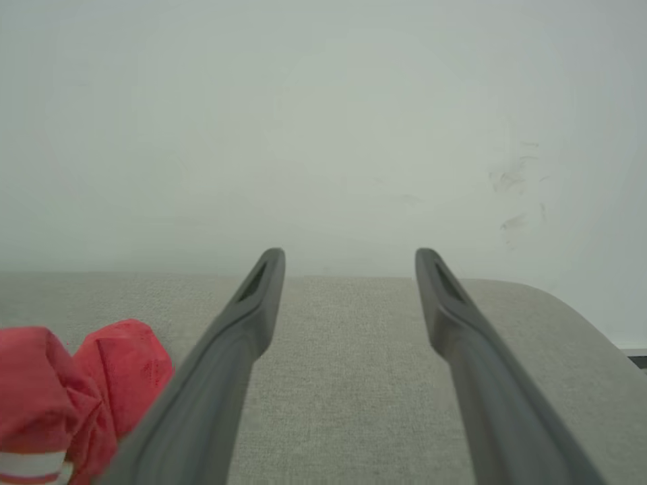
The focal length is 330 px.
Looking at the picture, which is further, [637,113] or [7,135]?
[7,135]

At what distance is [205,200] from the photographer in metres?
0.613

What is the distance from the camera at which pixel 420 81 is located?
0.513 meters

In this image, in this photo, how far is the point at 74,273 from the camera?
1.555ft

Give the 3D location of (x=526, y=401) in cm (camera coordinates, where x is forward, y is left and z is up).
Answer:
(5.8, -3.8, -3.0)

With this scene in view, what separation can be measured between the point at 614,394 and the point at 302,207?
19.46 inches

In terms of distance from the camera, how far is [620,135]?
51.8 centimetres

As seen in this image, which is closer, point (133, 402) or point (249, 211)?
point (133, 402)

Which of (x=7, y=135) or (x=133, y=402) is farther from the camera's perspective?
(x=7, y=135)

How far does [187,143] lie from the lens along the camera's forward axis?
0.576 metres

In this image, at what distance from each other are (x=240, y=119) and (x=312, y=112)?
0.397ft

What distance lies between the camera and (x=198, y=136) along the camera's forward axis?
570 mm

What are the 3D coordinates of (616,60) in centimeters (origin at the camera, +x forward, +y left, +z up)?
(47.7, -47.5, 29.6)

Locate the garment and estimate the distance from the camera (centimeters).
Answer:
[17, 377], 17.2 centimeters

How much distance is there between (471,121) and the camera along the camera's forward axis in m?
0.530

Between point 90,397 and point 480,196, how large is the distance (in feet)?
1.953

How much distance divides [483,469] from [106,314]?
1.342ft

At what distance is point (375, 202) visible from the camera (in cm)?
59.3
